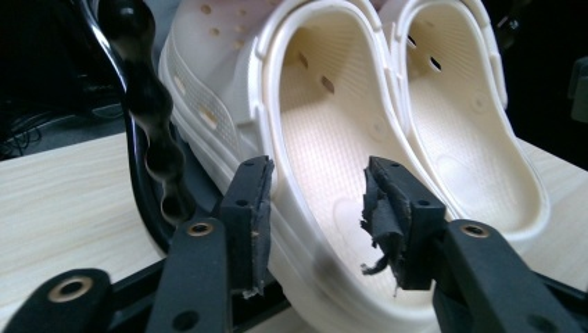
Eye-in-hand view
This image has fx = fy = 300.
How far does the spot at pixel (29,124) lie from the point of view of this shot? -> 149.7 centimetres
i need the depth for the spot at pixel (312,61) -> 20.5 centimetres
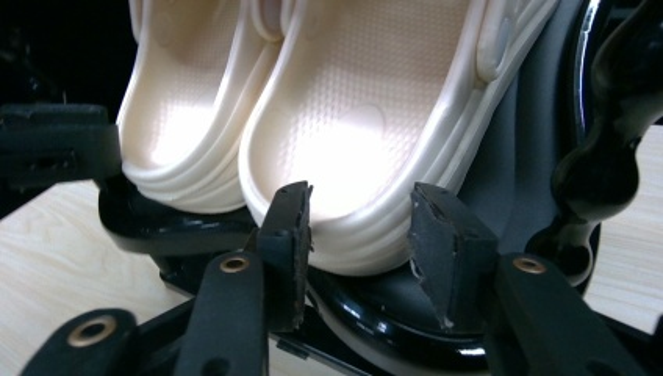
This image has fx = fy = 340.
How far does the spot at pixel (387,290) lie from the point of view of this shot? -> 14.0 centimetres
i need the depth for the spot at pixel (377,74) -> 15.9 centimetres
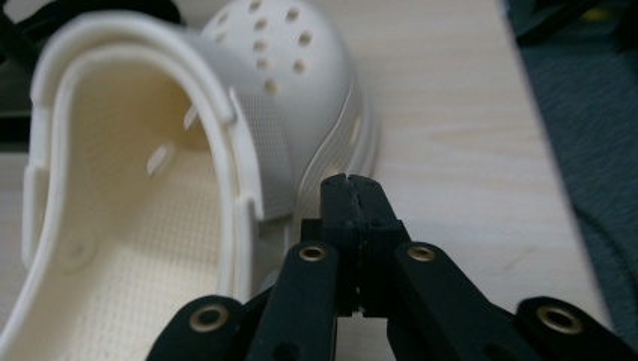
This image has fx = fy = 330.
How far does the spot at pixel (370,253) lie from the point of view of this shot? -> 8.0 centimetres
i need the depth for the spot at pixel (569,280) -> 13.3 centimetres
